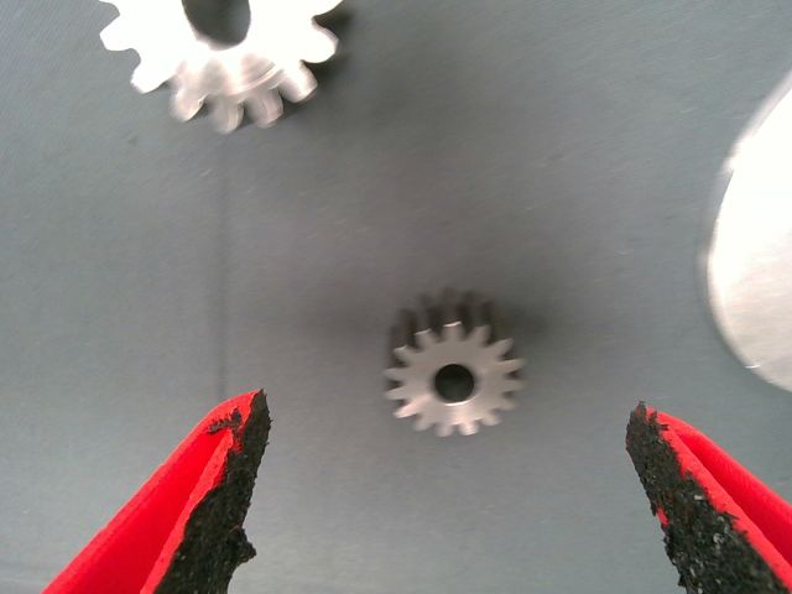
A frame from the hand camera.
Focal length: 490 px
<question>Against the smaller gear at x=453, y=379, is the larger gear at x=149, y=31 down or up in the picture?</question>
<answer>Up.</answer>
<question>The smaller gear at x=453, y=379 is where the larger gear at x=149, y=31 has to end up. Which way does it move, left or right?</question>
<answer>Right.</answer>
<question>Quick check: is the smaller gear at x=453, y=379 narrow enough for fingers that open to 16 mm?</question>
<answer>No.</answer>
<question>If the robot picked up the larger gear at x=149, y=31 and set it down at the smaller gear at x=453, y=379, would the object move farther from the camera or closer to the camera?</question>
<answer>Farther.</answer>
